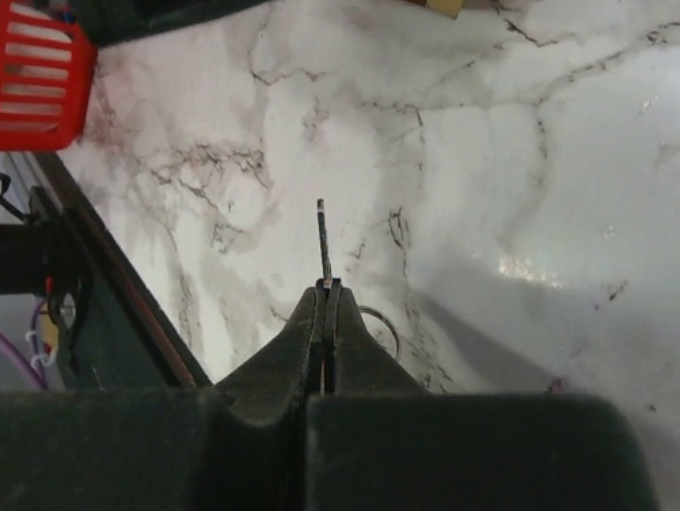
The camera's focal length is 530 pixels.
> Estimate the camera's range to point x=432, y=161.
approximately 16.2cm
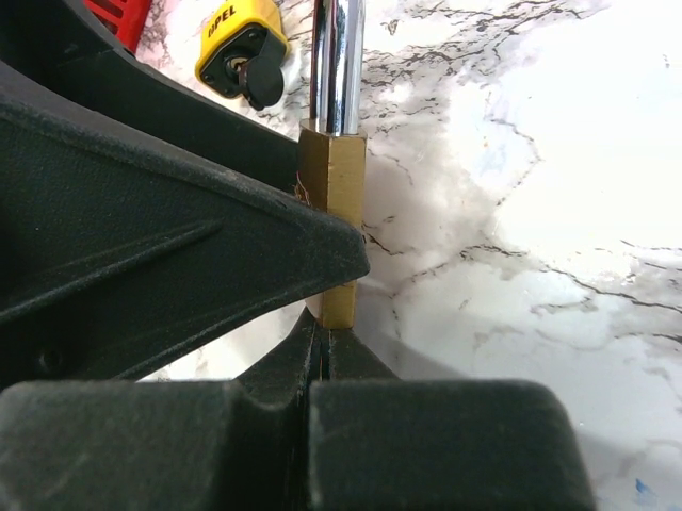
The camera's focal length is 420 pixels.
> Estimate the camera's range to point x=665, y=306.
approximately 9.4cm
